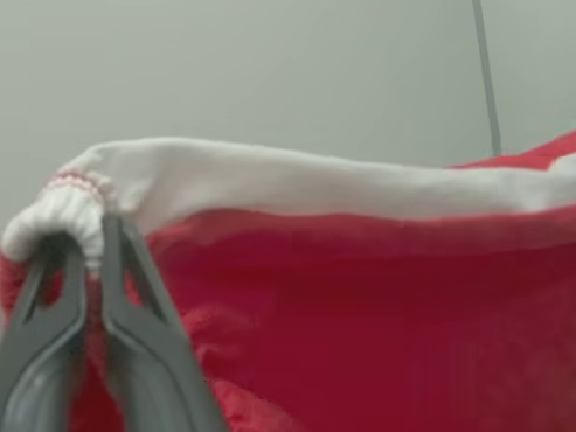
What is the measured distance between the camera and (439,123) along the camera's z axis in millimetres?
1201

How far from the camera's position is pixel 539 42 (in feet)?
3.912

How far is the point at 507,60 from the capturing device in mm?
1223

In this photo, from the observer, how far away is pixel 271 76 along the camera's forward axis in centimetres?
90.8

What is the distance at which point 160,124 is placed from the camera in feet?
2.485

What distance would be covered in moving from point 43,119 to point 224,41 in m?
0.310

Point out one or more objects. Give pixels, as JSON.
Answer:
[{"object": "garment", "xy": [408, 353]}]

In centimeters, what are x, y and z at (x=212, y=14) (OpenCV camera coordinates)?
(-10.5, -29.1, 82.4)

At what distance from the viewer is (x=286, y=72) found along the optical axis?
92.9 centimetres

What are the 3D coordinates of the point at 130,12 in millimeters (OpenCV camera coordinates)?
(-202, -272, 730)

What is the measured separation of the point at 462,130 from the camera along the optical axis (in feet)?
4.098

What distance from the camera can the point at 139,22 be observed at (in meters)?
0.741
